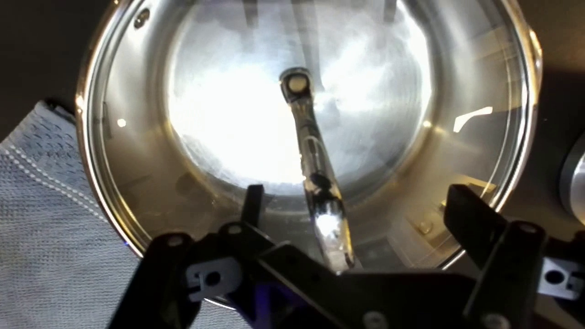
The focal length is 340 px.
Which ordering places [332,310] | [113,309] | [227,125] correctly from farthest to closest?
[113,309] → [227,125] → [332,310]

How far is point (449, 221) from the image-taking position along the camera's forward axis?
0.157 metres

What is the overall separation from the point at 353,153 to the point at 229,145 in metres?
0.115

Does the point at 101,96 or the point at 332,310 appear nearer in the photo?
the point at 332,310

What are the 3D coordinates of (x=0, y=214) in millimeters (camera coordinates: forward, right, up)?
(312, -273, -45)

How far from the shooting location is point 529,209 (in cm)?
36.5

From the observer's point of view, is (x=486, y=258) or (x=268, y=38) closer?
(x=486, y=258)

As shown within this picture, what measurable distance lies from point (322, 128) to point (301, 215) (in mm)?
93

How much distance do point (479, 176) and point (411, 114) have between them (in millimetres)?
81

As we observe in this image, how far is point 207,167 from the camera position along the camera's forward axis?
0.307 m

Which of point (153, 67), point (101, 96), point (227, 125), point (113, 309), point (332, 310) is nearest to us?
point (332, 310)

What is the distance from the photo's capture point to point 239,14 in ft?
0.828

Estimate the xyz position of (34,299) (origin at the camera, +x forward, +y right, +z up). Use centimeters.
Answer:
(36.5, -28.3, -14.6)

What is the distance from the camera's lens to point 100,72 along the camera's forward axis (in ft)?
0.537

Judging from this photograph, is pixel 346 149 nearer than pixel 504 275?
No

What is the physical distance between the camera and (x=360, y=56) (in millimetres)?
273

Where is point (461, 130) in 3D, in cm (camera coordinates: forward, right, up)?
(26.9, 13.4, 2.9)

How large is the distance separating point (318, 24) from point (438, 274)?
217 millimetres

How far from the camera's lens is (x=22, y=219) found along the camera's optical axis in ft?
1.040

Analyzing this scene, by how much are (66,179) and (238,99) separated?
0.172 metres

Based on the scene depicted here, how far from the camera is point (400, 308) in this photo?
0.082m

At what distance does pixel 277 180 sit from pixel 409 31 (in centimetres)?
17.1

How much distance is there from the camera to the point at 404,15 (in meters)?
0.258
